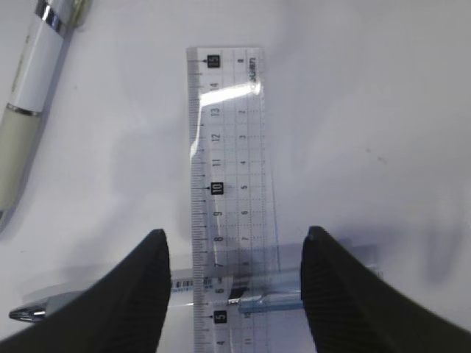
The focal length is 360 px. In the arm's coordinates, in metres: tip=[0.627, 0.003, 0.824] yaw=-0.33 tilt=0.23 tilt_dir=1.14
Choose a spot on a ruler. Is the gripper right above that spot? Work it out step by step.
Ruler: pixel (232, 213)
Spot straight below the gripper: (230, 211)
Error right in the image ~ 0.001 m
Error up in the image ~ -0.001 m
Image right, in the arm's axes = (cos(yaw), sin(yaw)) = (cos(-0.33), sin(-0.33)) = (0.946, -0.324)
Image up, in the arm's axes = (-sin(yaw), cos(yaw)) = (0.324, 0.946)
Move = error right * image right + error up * image up = 0.001 * (0.946, -0.324) + (-0.001) * (0.324, 0.946) = (0.001, -0.001) m
New position = tip + move = (0.627, 0.003) + (0.001, -0.001) = (0.628, 0.002) m
Length of the move = sqrt(0.001**2 + (-0.001)**2) = 0.001 m
Lined up (within 0.02 m)? 0.001 < 0.02, so yes
